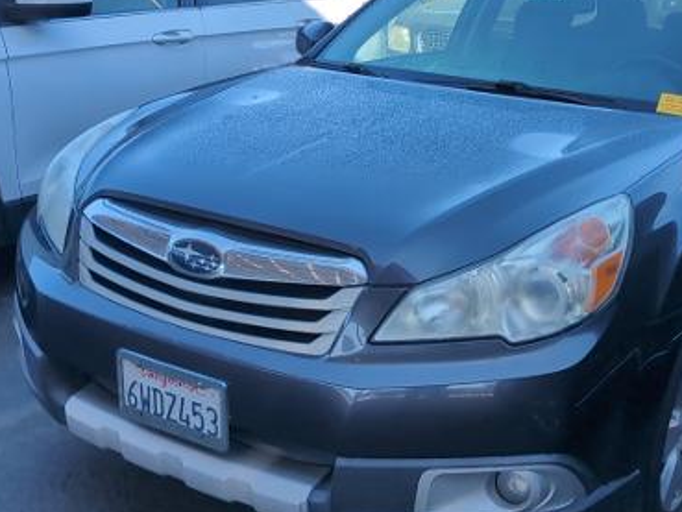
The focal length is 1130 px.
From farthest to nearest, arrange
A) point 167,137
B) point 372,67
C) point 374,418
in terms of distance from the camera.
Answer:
1. point 372,67
2. point 167,137
3. point 374,418

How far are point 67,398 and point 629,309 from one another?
1496mm

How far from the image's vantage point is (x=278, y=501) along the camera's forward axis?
265 cm

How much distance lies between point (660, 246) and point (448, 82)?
124 cm

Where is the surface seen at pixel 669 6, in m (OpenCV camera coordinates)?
(1.15, -0.88, 3.88)

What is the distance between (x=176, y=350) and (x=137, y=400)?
0.67ft

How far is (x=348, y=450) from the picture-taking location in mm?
2594

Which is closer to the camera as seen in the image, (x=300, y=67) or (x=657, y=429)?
(x=657, y=429)

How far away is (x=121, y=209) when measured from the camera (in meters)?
3.00

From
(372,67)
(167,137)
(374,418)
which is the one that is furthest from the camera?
(372,67)

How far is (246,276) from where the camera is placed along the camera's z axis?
2.73m

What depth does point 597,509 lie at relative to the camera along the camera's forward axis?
271cm

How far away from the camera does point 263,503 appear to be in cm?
268

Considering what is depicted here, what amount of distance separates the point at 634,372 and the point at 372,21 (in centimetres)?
214

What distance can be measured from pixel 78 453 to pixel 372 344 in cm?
151

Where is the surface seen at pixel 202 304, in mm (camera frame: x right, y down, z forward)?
(-336, 117, 2792)

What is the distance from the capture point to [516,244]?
8.69 feet

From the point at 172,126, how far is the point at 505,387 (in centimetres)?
140

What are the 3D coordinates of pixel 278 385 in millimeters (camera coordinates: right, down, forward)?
(-144, 299, 2627)

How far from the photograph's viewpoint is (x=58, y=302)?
10.0ft

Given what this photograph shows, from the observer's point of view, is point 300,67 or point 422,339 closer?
point 422,339

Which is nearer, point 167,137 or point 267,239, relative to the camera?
point 267,239

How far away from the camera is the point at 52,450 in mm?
3747
